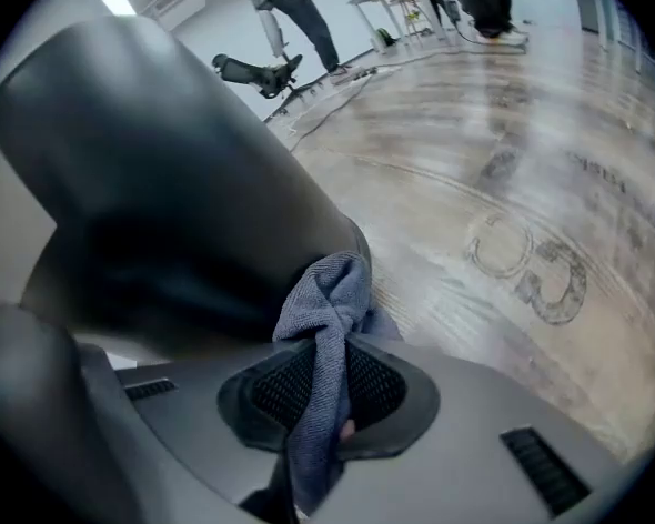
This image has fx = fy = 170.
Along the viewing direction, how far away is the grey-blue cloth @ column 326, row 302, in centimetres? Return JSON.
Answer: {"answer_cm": 10.5}
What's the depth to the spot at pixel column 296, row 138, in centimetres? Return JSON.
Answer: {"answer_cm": 56.2}
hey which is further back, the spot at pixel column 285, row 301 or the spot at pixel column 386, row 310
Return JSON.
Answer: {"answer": "spot at pixel column 386, row 310"}
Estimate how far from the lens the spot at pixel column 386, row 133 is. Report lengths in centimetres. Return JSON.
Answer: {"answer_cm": 25.3}
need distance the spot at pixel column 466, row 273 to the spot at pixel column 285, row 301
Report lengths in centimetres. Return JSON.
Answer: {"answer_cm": 13.8}
